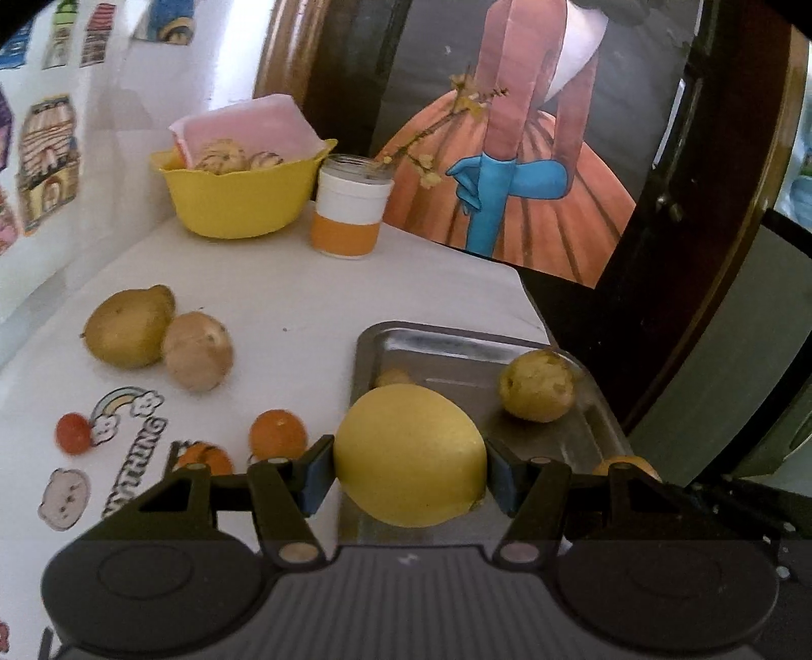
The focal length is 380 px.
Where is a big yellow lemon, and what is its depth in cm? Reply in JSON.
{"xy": [410, 457], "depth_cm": 12.2}
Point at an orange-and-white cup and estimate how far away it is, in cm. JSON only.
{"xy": [353, 191], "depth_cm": 36.3}
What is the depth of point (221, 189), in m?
0.309
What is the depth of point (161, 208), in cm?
37.7
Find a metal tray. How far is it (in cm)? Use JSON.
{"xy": [461, 365], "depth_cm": 30.9}
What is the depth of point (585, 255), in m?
0.799
